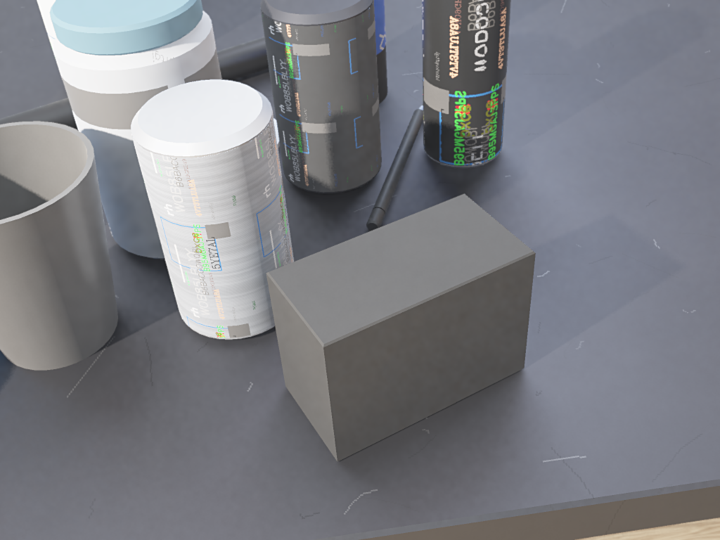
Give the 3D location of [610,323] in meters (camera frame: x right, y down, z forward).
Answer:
(0.131, 0.028, 0.443)

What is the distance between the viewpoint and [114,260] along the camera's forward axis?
0.508 meters

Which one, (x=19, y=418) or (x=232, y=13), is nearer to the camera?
(x=19, y=418)

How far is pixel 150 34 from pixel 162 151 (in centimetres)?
7.7

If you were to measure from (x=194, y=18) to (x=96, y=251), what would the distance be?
0.422 ft

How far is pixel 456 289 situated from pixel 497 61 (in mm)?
208

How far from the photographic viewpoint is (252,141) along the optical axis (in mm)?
381

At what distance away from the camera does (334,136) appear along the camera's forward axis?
513 mm

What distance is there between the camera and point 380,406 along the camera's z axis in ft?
1.241

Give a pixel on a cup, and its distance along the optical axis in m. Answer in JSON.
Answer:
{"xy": [52, 248], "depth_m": 0.389}

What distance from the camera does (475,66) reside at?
508 millimetres

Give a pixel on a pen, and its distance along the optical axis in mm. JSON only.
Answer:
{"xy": [395, 171], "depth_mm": 548}

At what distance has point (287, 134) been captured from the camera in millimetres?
524

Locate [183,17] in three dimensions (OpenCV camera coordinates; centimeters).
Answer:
(-8.9, -12.6, 42.4)

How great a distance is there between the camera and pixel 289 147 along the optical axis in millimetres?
530

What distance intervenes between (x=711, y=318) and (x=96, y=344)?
32.3 centimetres

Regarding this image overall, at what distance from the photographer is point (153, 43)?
0.419m

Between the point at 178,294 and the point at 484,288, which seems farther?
the point at 178,294

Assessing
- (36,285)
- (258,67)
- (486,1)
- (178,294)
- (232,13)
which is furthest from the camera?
(232,13)
